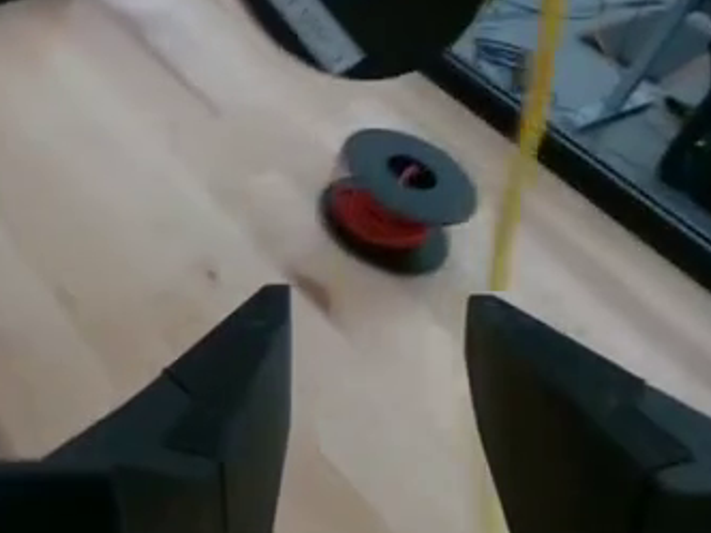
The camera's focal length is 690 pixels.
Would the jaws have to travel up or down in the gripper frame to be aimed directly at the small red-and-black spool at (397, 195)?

down

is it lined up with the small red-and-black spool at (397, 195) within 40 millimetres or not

nope

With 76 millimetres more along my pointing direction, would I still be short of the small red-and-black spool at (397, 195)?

yep

